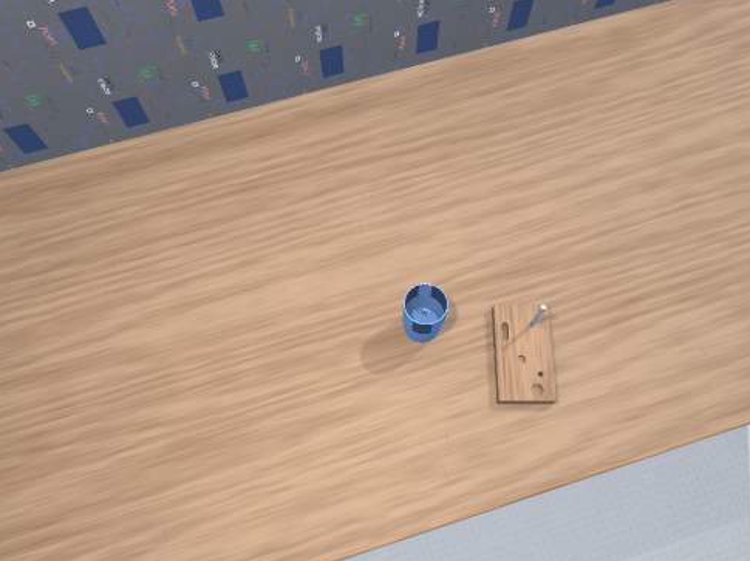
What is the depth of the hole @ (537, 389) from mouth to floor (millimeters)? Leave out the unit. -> 5
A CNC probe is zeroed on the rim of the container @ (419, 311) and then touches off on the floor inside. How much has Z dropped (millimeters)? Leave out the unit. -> 64
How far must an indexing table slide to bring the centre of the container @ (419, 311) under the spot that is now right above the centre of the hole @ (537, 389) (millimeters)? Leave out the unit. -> 147
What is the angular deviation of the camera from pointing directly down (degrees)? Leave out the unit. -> 24
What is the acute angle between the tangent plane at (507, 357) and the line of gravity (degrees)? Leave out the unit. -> 90
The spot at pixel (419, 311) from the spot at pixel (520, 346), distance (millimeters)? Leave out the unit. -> 120
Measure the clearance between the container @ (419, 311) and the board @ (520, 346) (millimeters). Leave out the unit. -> 60
